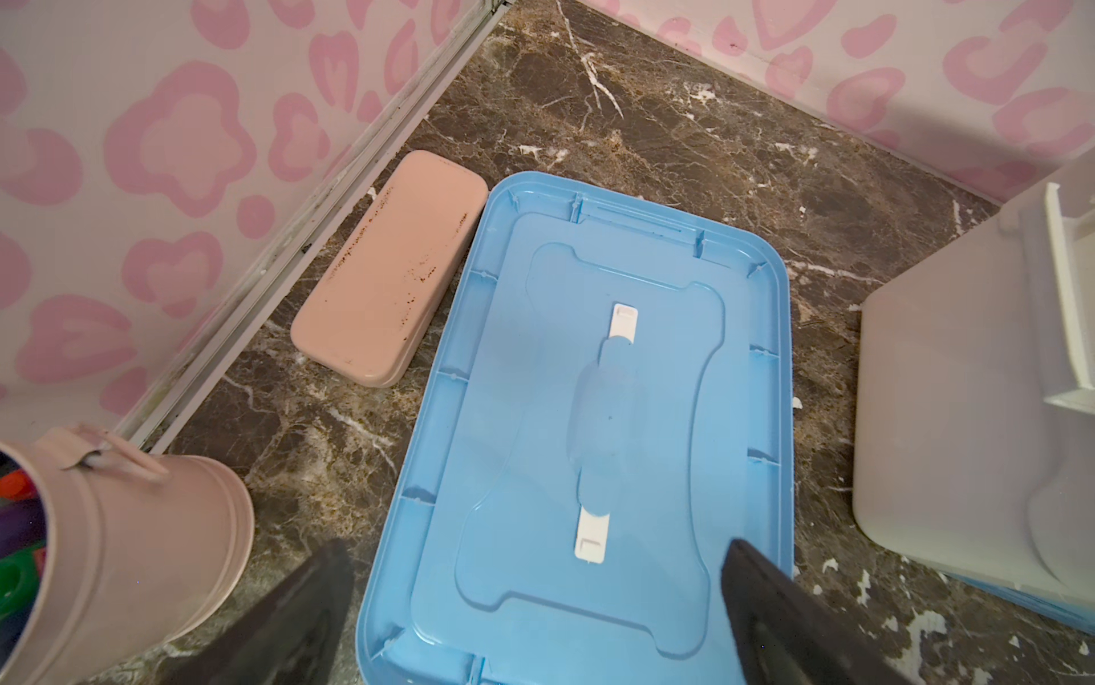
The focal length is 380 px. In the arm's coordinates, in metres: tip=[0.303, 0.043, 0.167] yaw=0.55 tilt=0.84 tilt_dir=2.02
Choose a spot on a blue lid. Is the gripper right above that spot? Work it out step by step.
Blue lid: at (629, 431)
Spot straight below the gripper: (499, 525)
Gap right in the picture ≈ 0.087 m
Gap up in the picture ≈ 0.054 m
Picture right, in the arm's axes = (cos(yaw), sin(yaw)) = (cos(0.55), sin(0.55)) = (0.853, 0.523)
Picture up, in the arm's axes = (-sin(yaw), cos(yaw)) = (-0.523, 0.853)
Move = gap right * picture right + gap up * picture up = 0.087 * (0.853, 0.523) + 0.054 * (-0.523, 0.853) = (0.046, 0.092) m
New position = tip + move = (0.303, 0.043) + (0.046, 0.092) = (0.349, 0.135) m
Length of the move = sqrt(0.046^2 + 0.092^2) = 0.103 m
Lined up (within 0.02 m)? 0.103 >= 0.02, so no
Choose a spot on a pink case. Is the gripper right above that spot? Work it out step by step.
Pink case: at (366, 312)
Spot straight below the gripper: (499, 525)
Gap right in the picture ≈ -0.089 m
Gap up in the picture ≈ 0.118 m
Picture right, in the arm's axes = (cos(yaw), sin(yaw)) = (cos(0.55), sin(0.55)) = (0.853, 0.523)
Picture up, in the arm's axes = (-sin(yaw), cos(yaw)) = (-0.523, 0.853)
Move = gap right * picture right + gap up * picture up = -0.089 * (0.853, 0.523) + 0.118 * (-0.523, 0.853) = (-0.138, 0.054) m
New position = tip + move = (0.303, 0.043) + (-0.138, 0.054) = (0.165, 0.097) m
Length of the move = sqrt((-0.138)^2 + 0.054^2) = 0.148 m
Lined up (within 0.02 m)? 0.148 >= 0.02, so no
